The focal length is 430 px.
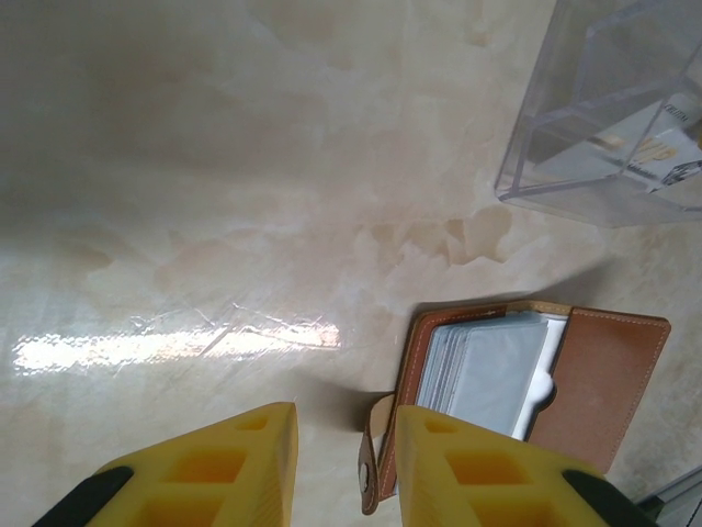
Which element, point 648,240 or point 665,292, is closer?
point 648,240

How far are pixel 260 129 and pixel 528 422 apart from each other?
0.221 meters

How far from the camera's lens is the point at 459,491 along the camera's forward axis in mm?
59

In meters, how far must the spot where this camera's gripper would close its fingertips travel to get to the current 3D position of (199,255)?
0.069

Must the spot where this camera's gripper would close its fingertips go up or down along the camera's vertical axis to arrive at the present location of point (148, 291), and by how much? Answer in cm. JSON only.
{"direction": "up", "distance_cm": 2.7}

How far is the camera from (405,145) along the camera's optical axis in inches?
6.01

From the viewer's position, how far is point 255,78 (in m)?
0.120

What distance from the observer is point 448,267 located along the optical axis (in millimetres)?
186

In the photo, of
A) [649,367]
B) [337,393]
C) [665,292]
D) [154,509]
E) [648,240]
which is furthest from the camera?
[665,292]

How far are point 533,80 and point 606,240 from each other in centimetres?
11.8

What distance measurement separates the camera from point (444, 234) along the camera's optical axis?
0.585 ft

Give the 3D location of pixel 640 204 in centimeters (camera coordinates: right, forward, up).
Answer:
(17.1, 24.6, 3.6)

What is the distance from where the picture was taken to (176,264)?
127 millimetres

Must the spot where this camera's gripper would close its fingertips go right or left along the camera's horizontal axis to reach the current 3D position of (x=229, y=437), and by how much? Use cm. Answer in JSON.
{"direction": "left", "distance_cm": 2.0}

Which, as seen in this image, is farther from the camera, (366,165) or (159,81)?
(366,165)

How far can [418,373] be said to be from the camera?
0.192m

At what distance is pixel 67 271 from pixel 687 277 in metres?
0.390

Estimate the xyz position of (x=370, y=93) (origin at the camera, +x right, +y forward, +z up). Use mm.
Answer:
(9, 139, 56)

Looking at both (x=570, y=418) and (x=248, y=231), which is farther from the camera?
(x=570, y=418)

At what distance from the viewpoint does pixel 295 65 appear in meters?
0.124

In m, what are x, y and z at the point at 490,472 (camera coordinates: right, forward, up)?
(0.025, 0.073, -0.035)

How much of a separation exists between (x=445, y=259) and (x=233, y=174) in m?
0.098

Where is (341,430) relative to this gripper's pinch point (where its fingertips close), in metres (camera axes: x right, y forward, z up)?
(-0.002, 0.096, -0.038)

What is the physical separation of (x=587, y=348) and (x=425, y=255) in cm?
12.3

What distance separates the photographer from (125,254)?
0.119 m

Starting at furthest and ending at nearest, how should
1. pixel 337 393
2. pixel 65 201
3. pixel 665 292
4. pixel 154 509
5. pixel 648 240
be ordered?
pixel 665 292, pixel 648 240, pixel 337 393, pixel 65 201, pixel 154 509

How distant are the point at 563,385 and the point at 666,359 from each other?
194 mm
